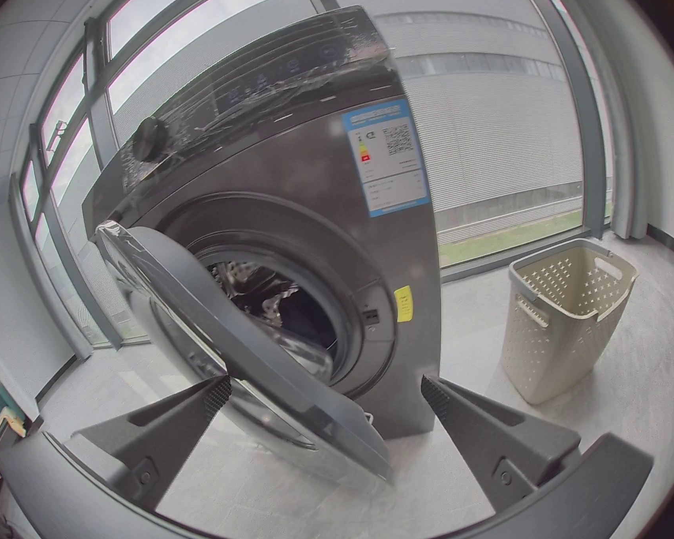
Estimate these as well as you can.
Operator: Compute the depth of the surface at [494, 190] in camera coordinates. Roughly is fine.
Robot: 88 cm
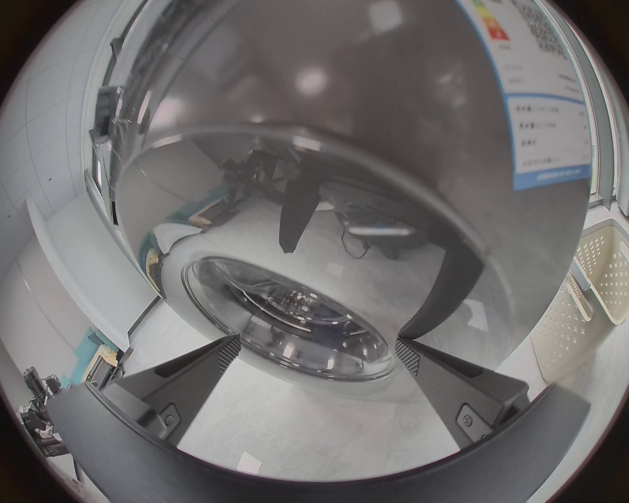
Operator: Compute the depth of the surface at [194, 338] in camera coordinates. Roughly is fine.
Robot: 29 cm
